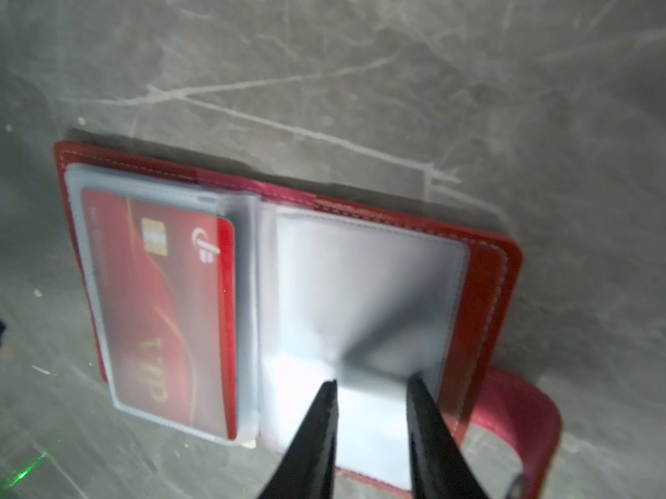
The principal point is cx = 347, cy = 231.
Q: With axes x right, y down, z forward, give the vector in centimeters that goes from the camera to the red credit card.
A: (-6.8, 0.7, 9.5)
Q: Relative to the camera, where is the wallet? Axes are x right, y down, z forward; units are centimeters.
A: (-3.7, 1.9, 9.8)
